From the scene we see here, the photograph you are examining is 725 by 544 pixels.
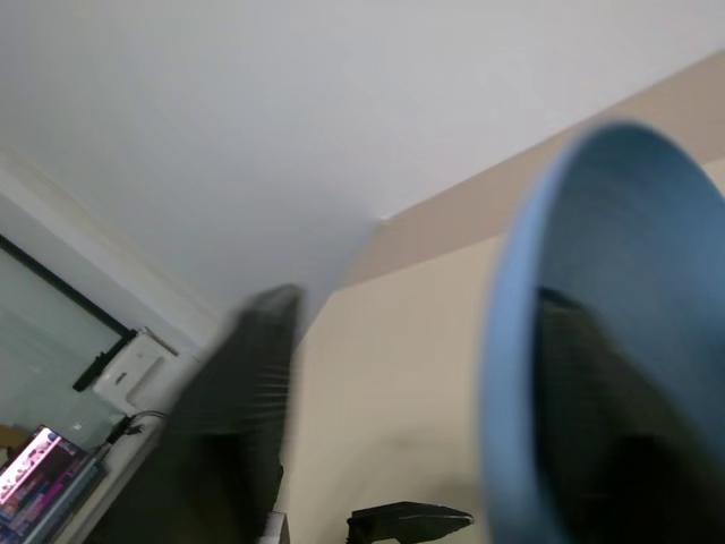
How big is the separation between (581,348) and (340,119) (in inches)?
29.99

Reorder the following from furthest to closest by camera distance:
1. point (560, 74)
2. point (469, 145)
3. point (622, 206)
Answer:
point (469, 145) → point (560, 74) → point (622, 206)

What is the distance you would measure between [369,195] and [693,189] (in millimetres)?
730

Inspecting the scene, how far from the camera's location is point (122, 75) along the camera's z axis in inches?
35.19

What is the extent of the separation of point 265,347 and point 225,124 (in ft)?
2.930

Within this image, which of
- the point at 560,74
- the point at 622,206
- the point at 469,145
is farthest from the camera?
the point at 469,145

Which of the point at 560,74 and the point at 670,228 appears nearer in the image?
the point at 670,228

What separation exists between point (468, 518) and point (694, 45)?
22.38 inches

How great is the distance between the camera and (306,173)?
0.889 metres

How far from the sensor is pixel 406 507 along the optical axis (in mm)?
256

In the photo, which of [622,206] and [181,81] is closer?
[622,206]

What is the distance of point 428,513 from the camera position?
248 millimetres

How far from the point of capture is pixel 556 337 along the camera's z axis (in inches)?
2.84

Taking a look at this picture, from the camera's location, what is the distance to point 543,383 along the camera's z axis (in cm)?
7.2

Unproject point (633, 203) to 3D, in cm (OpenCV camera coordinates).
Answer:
(9.2, -2.3, 14.7)

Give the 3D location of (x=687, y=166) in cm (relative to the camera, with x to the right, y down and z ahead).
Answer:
(11.1, -3.5, 14.8)

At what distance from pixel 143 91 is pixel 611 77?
84.0 cm

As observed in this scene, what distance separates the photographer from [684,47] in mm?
506

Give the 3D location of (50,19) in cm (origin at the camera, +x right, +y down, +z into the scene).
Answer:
(-59.4, -48.8, 85.8)

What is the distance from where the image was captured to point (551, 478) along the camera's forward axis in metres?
0.068

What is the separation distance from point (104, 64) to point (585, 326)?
107.0 cm

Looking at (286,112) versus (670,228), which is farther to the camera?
(286,112)

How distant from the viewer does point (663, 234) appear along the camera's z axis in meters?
0.156
